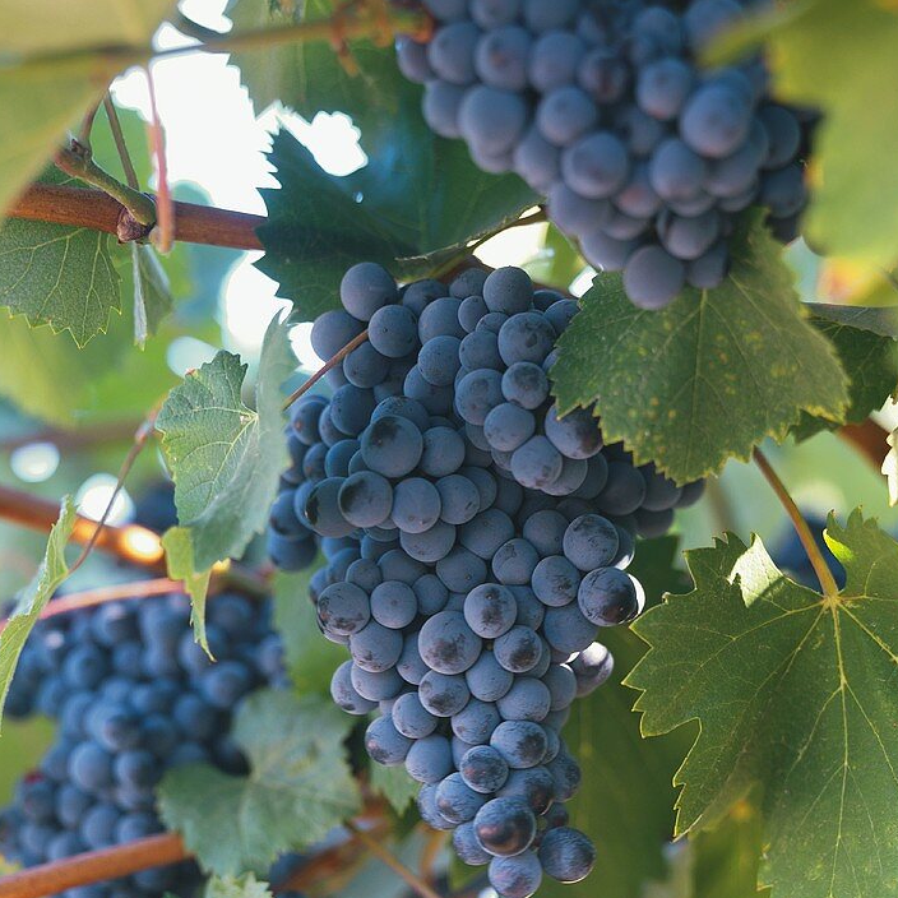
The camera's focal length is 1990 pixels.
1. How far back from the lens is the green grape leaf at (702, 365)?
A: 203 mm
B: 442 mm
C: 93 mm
B: 442 mm
